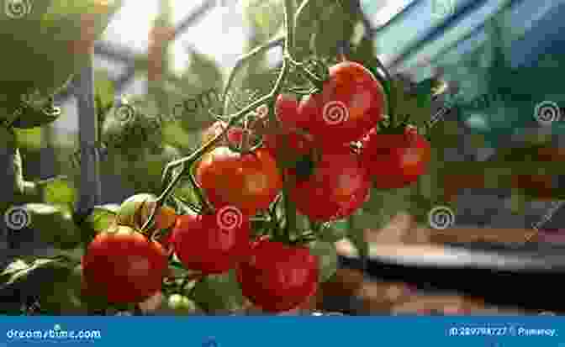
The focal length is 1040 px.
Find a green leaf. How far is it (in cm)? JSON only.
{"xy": [53, 225], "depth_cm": 85.4}
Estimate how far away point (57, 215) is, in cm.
85.3
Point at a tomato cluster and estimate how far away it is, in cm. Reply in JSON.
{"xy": [255, 187], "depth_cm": 77.9}
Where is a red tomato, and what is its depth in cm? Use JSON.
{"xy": [344, 105], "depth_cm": 76.2}
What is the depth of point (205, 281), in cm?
87.4
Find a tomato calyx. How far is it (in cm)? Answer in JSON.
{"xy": [315, 74], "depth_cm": 78.9}
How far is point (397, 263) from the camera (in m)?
1.043
